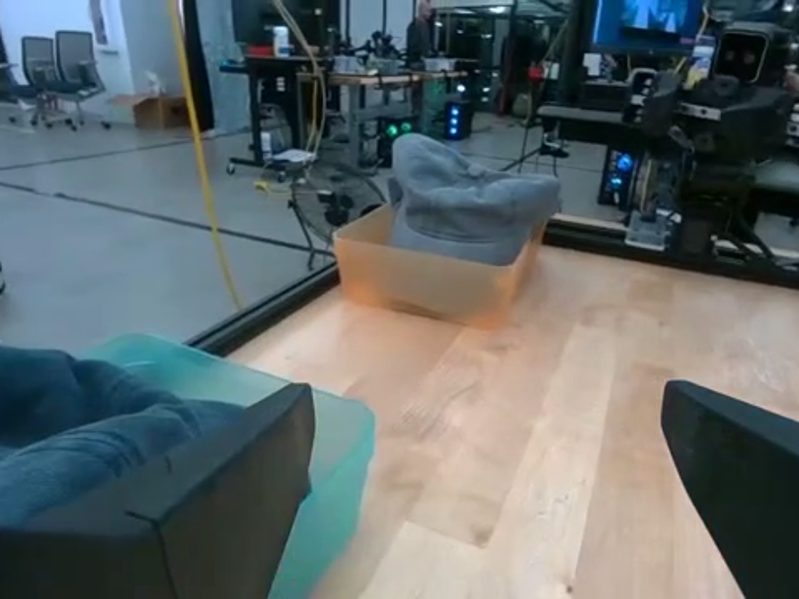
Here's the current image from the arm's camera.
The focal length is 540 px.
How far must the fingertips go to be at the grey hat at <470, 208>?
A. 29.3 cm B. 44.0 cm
B. 44.0 cm
